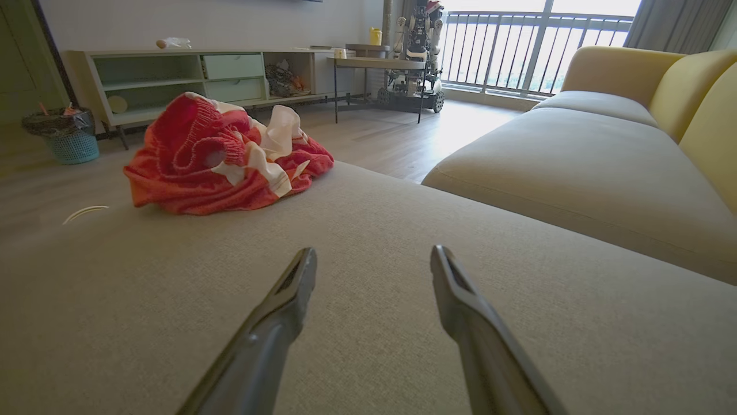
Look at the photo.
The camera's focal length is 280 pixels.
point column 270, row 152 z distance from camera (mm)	368
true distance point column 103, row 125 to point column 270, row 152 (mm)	2017
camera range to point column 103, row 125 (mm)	1644
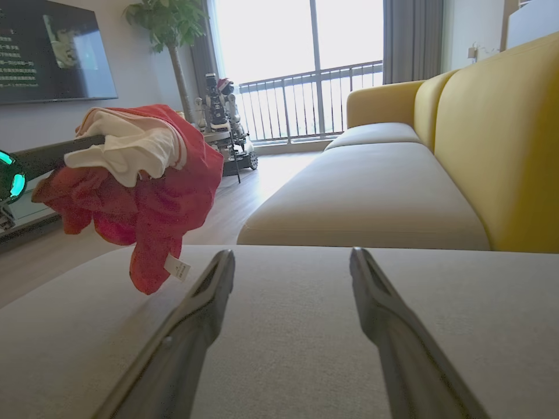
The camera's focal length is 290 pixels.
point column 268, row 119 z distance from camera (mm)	4322
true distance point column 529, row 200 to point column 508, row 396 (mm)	437
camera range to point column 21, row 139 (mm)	2148
